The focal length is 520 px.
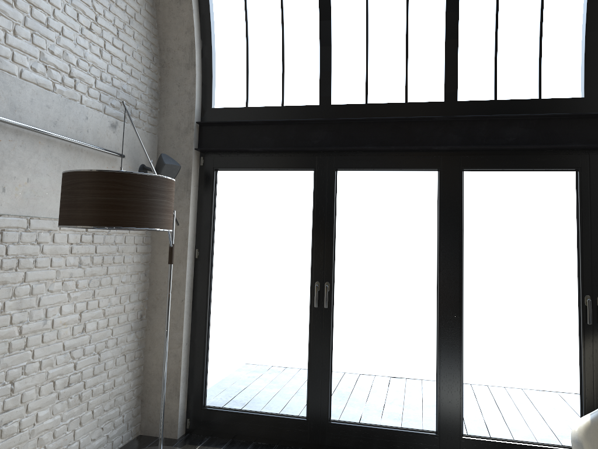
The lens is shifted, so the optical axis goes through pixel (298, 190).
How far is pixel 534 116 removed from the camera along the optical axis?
390 cm

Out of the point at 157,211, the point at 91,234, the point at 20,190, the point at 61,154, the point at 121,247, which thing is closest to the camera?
the point at 157,211

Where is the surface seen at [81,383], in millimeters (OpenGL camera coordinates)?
(-1487, -1313, -3532)

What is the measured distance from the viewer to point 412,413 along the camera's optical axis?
5.07 meters

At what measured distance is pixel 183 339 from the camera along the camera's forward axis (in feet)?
14.1

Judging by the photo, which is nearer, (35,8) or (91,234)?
(35,8)

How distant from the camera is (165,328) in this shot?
3945mm

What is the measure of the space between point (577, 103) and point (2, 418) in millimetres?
4329

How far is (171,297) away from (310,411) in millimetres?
1468

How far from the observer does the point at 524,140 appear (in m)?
3.93

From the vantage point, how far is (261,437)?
13.8ft

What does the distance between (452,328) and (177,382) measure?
226 cm

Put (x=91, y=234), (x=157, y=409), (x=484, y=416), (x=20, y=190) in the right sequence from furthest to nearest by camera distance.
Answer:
1. (x=484, y=416)
2. (x=157, y=409)
3. (x=91, y=234)
4. (x=20, y=190)

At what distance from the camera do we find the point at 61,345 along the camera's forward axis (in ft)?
10.9

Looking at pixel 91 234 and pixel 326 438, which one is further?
pixel 326 438

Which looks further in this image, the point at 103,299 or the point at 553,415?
the point at 553,415

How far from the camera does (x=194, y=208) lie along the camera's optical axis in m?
4.49

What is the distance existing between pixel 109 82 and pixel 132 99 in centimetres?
31

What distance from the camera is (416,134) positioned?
4117 mm

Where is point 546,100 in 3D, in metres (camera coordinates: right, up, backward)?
(1.89, 0.69, -3.95)

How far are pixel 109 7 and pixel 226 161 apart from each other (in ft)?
4.94

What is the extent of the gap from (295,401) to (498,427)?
6.38 ft

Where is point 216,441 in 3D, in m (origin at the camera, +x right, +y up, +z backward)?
(-0.67, -2.03, -4.20)
